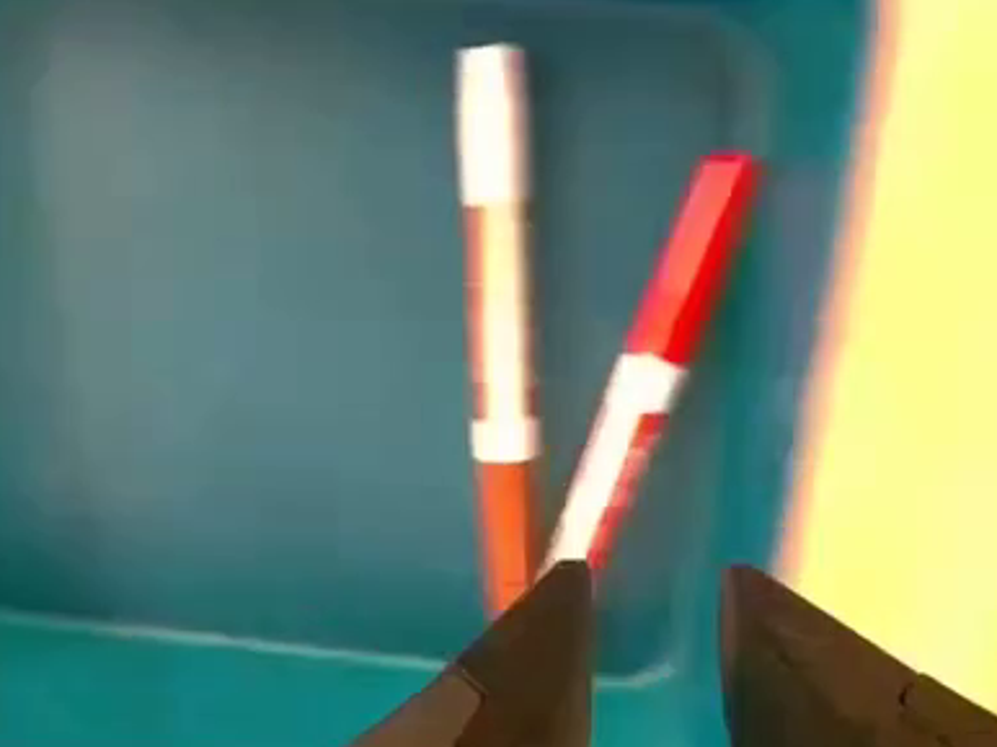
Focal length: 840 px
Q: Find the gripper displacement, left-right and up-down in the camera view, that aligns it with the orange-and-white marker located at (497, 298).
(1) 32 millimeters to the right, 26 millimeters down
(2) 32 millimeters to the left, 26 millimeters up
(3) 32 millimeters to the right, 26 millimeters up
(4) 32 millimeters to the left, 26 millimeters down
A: 2
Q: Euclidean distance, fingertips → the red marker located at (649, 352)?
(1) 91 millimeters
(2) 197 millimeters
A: 1
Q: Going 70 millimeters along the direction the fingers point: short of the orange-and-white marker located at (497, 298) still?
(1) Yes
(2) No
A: 1
